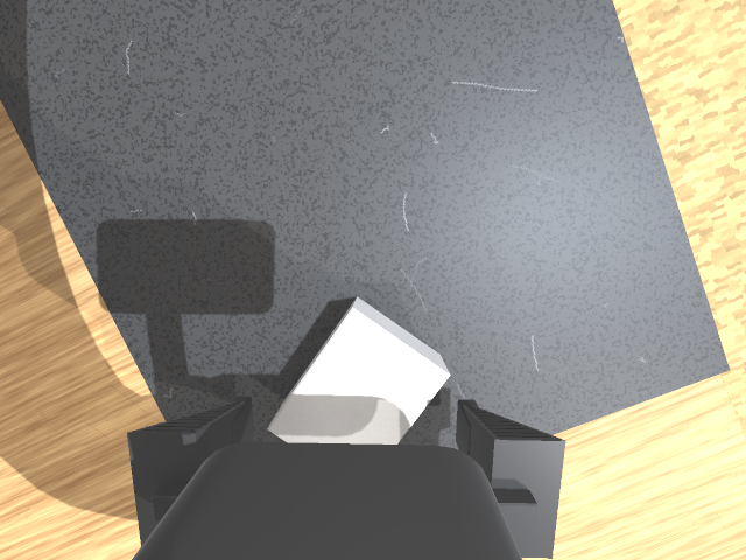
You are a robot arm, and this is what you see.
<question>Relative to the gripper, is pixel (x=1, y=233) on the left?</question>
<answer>Yes</answer>
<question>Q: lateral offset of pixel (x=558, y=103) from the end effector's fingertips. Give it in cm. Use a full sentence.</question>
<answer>The lateral offset of pixel (x=558, y=103) from the gripper fingertips is 9 centimeters to the right.</answer>
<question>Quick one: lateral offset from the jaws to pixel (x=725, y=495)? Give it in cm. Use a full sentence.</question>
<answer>Measured left/right from the fingertips, pixel (x=725, y=495) sits 18 centimeters to the right.</answer>
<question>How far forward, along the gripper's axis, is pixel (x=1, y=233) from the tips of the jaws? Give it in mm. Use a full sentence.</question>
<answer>The remaining forward travel before the fingers are even with pixel (x=1, y=233) is 21 millimeters.</answer>
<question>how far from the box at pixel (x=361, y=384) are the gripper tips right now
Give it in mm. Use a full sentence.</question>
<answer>The gap between the jaw tips and the box at pixel (x=361, y=384) is about 25 millimeters.</answer>
